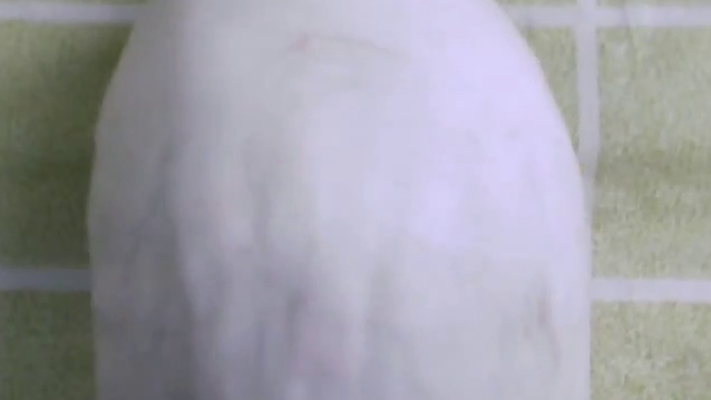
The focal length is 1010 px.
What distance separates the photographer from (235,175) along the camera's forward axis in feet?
0.289

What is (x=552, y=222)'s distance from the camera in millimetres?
99

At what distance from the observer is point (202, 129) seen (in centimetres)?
9.0

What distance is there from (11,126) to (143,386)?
0.066 m

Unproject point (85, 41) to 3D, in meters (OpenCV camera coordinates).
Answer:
(-0.038, -0.022, 0.142)

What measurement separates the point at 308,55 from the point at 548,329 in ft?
0.111

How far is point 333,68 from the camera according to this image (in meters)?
0.093

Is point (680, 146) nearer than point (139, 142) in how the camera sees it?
No

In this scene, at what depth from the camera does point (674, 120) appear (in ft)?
0.464

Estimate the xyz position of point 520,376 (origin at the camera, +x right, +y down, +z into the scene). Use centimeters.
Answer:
(1.5, 1.6, 9.1)

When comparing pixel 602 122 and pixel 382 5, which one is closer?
pixel 382 5

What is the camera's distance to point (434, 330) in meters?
0.087

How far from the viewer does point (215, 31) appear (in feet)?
0.314

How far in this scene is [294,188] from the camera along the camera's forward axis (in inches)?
3.43

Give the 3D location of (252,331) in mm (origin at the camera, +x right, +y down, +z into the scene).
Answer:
(-9, 11, 85)

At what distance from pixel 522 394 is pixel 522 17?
0.068 m

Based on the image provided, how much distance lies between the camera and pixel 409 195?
0.089 meters

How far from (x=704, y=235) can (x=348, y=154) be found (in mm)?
71

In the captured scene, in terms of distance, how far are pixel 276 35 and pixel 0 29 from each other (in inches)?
2.54

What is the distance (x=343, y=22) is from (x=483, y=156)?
0.018 metres

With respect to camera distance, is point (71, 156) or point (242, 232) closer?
point (242, 232)
